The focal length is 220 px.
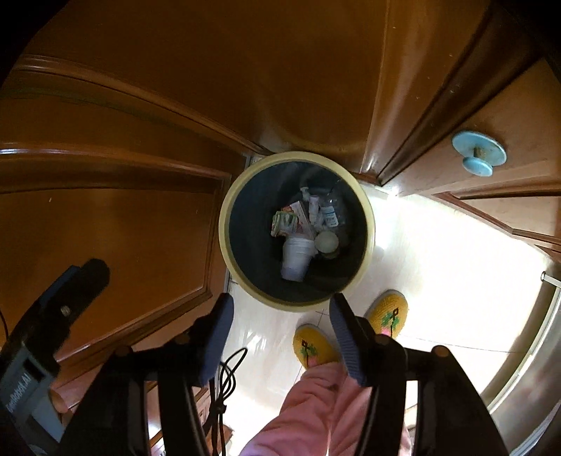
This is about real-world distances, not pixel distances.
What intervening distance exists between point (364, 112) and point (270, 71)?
67mm

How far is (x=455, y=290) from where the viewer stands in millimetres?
443

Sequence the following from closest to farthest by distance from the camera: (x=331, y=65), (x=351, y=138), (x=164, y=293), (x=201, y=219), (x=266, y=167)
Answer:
(x=331, y=65) → (x=351, y=138) → (x=266, y=167) → (x=164, y=293) → (x=201, y=219)

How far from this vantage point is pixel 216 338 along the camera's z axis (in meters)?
0.09

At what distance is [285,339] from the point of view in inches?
24.06

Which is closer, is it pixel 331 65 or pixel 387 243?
pixel 331 65

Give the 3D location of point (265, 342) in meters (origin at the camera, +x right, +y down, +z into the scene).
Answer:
(-0.050, 0.325, 0.632)

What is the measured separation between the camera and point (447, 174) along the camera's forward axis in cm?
14.2

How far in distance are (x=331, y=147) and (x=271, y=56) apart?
0.18m

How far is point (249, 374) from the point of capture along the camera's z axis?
2.231ft

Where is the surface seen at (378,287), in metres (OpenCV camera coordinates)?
(0.251, 0.121, 0.510)

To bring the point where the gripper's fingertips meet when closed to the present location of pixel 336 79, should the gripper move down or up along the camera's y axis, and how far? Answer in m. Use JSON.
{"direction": "up", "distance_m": 0.122}

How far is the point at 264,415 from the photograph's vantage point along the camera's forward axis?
0.72 m

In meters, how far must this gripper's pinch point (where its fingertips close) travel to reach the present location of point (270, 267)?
0.32

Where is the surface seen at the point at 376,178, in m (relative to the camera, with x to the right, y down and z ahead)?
(0.166, -0.111, 0.342)

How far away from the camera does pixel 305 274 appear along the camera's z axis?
1.578ft

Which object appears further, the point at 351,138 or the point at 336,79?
the point at 351,138

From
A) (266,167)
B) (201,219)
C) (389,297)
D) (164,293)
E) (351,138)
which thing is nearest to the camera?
(351,138)

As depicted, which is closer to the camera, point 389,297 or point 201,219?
point 201,219

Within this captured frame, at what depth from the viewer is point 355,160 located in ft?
0.90

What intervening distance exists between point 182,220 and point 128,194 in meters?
0.13

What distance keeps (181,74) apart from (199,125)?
0.535 feet

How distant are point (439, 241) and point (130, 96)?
646 mm

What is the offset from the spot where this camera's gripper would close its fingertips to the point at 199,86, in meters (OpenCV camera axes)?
(-0.067, -0.160, 0.001)

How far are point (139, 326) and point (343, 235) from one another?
0.46 meters

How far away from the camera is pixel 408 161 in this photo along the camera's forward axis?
0.562 ft

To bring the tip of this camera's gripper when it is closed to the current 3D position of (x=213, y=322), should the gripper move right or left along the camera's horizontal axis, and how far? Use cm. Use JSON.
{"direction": "left", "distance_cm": 3.2}
